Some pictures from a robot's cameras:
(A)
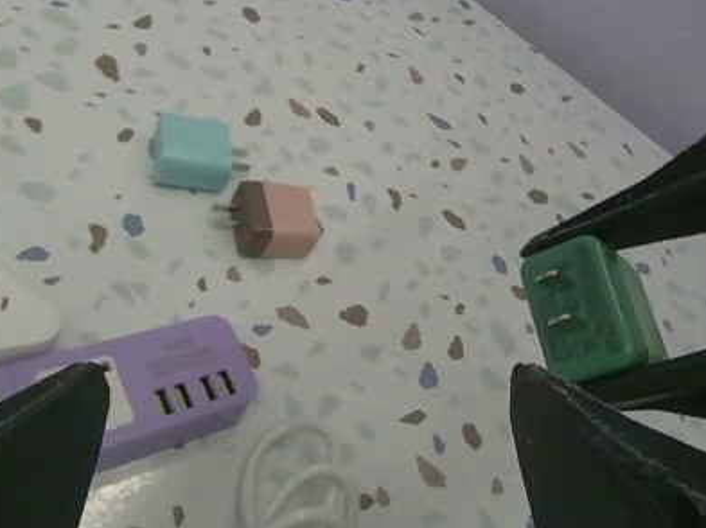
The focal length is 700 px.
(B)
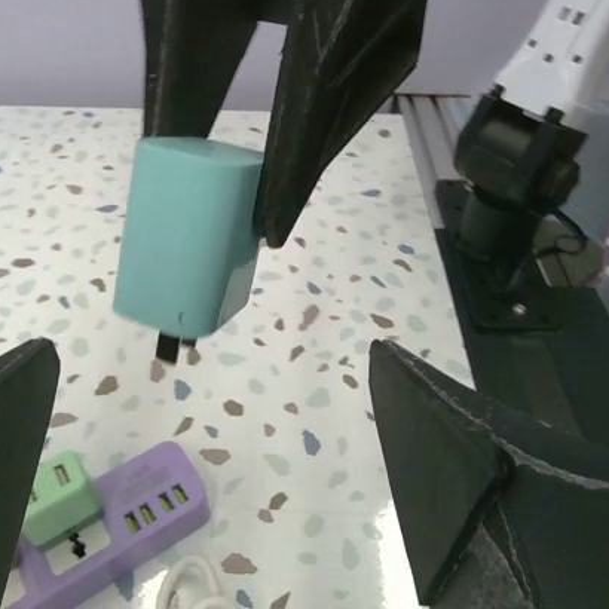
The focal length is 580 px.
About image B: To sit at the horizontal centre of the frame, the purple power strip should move right.
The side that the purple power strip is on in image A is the left.
